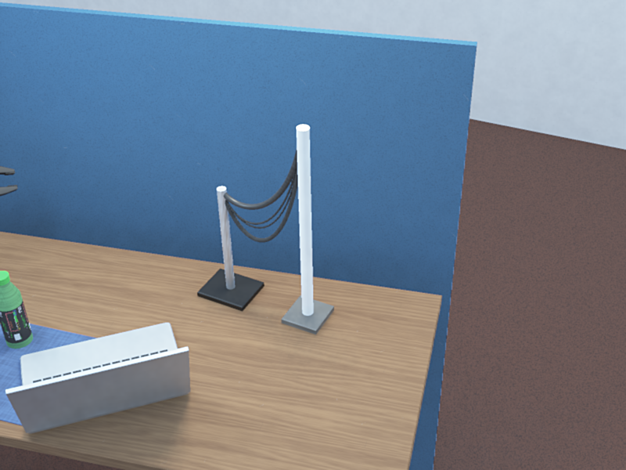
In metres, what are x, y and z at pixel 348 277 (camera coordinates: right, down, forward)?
(0.088, 0.106, 2.106)

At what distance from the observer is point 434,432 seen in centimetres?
235.5

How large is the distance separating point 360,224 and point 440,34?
245.2 centimetres

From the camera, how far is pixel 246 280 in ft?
6.156

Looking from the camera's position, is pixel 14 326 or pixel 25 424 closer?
pixel 25 424

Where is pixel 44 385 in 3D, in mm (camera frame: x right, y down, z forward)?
(-444, 247, 1401)

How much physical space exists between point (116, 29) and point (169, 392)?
2.653 feet

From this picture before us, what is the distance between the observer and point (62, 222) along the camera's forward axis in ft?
7.335

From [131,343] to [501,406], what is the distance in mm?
1495

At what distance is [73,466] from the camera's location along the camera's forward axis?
8.599 ft

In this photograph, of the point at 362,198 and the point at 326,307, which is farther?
the point at 362,198

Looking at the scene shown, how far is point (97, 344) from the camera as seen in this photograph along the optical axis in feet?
5.646

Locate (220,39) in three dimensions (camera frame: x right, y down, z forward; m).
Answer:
(-0.198, -0.417, 1.811)

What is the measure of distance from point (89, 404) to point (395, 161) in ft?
2.717

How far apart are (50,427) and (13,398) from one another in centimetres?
16.9

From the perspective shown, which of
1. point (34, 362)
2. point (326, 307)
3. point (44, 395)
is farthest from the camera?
point (326, 307)

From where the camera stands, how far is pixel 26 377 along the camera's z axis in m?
1.649

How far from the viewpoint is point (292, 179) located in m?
1.607

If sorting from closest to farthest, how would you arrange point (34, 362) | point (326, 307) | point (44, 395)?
point (44, 395) → point (34, 362) → point (326, 307)

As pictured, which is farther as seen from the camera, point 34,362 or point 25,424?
point 34,362

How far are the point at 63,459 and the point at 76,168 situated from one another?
1.028 meters

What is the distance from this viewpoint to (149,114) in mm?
1969

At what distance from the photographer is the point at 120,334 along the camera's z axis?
5.723ft
